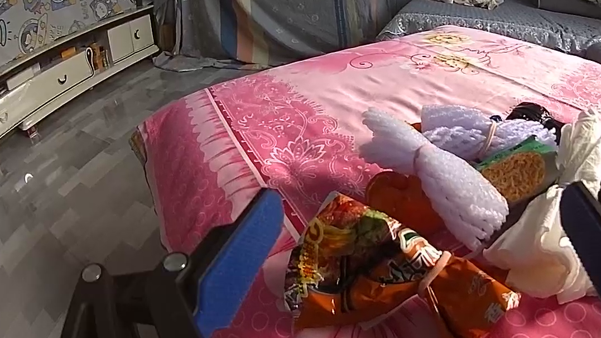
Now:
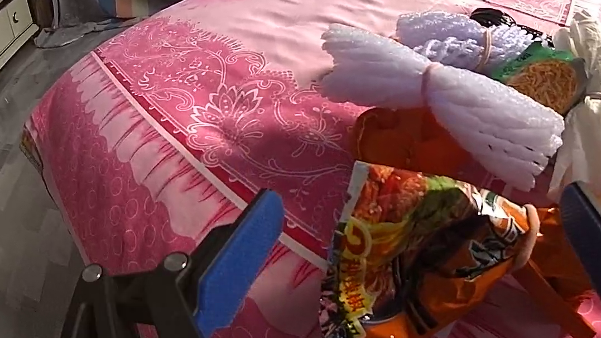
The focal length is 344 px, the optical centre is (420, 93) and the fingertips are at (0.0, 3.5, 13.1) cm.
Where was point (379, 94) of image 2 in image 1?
[390, 161]
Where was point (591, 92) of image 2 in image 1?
[561, 182]
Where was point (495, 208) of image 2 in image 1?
[409, 242]
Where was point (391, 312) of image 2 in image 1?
[330, 290]
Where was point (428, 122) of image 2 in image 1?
[418, 187]
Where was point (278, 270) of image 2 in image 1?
[285, 256]
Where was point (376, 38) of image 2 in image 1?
[393, 121]
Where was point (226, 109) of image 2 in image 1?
[297, 155]
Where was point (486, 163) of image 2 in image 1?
[447, 224]
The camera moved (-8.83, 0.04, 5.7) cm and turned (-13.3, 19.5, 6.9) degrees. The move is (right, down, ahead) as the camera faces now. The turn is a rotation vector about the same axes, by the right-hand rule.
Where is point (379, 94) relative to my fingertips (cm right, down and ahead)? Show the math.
Same point in image 1: (390, 161)
Lens distortion: small
With the camera's turn undone = (390, 161) rotated by (13.3, -19.5, -6.9) degrees = (270, 93)
Parallax in x = 270 - 379 = -109 px
Pixels from centre = 270 - 420 = -150 px
Depth = (focal length * move right - pixels from centre * move ahead) / parallax = (344 * (-8.83) - (-150) * 5.7) / (-109) = (-3037.52 - (-855)) / (-109) = -2182.52 / (-109) = 20.0 cm
Right of the camera = (x - centre x) * depth / focal length = (379 - 420) * 20.0 / 344 = -2.4 cm
Down from the camera = (y - centre y) * depth / focal length = (94 - 93) * 20.0 / 344 = 0.1 cm
From the fingertips = (right, down, depth) - fingertips = (-2.4, 0.1, 20.0) - (0.0, 3.5, 13.1) = (-2.4, -3.4, 6.9) cm
Is that point where the fingertips would close? no
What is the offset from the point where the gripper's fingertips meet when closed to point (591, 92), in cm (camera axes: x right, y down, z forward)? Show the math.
Same point in image 1: (561, 182)
Lens distortion: large, but it has little effect on this depth
With the camera's turn undone = (561, 182) rotated by (13.3, -19.5, -6.9) degrees = (439, 87)
Parallax in x = 439 - 591 = -152 px
Pixels from centre = 439 - 420 = 19 px
Depth = (focal length * move right - pixels from centre * move ahead) / parallax = (344 * (-8.83) - 19 * 5.7) / (-152) = (-3037.52 - 108.3) / (-152) = -3145.82 / (-152) = 20.7 cm
Right of the camera ≈ 11.3 cm
Down from the camera ≈ 0.0 cm
From the fingertips = (right, down, depth) - fingertips = (11.3, 0.0, 20.7) - (0.0, 3.5, 13.1) = (11.3, -3.5, 7.6) cm
Is that point where the fingertips would close? no
